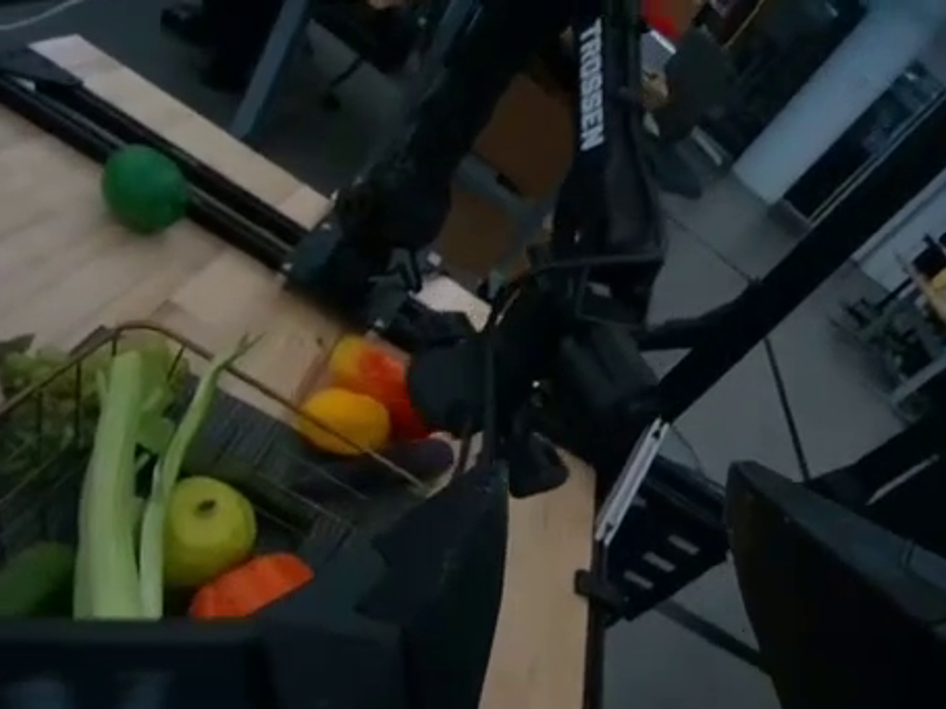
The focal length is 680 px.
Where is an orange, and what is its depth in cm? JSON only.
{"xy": [348, 412], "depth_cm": 57.3}
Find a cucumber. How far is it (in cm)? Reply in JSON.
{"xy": [25, 591], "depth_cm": 34.8}
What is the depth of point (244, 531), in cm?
42.7
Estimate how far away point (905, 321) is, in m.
5.471
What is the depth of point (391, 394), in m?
0.623
